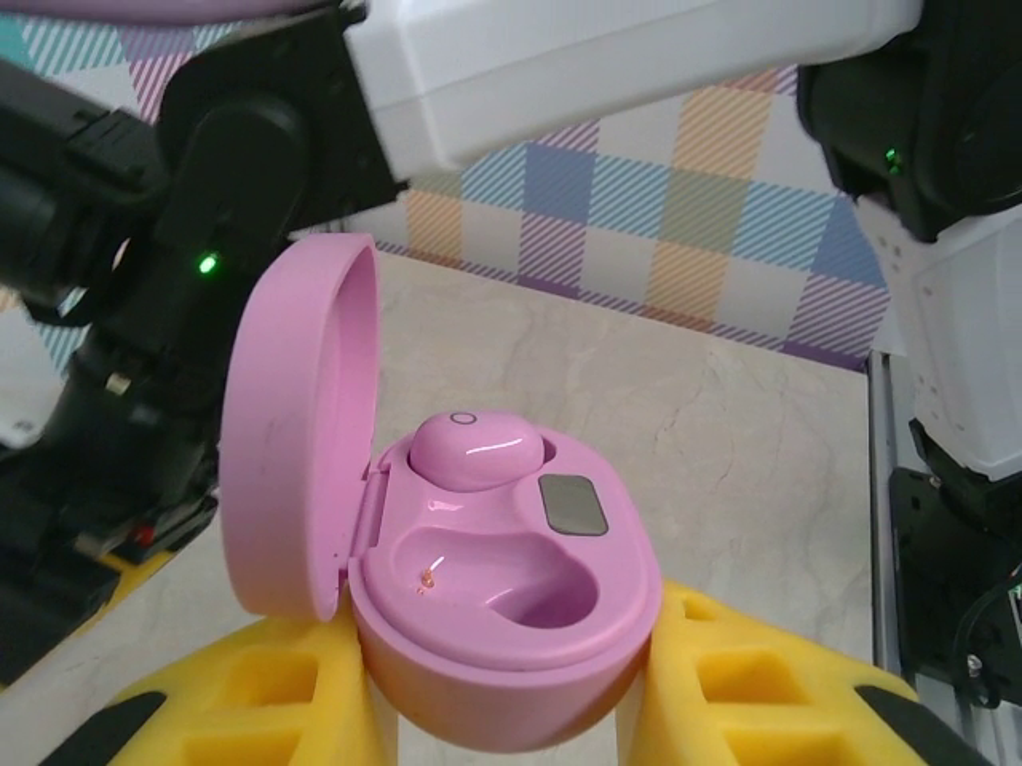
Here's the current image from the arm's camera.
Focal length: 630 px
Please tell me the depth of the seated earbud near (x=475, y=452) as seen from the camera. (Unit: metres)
0.093

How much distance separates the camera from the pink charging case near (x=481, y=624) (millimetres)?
67

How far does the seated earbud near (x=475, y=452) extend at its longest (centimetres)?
2.1

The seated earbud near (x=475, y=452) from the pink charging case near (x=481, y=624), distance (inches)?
1.2

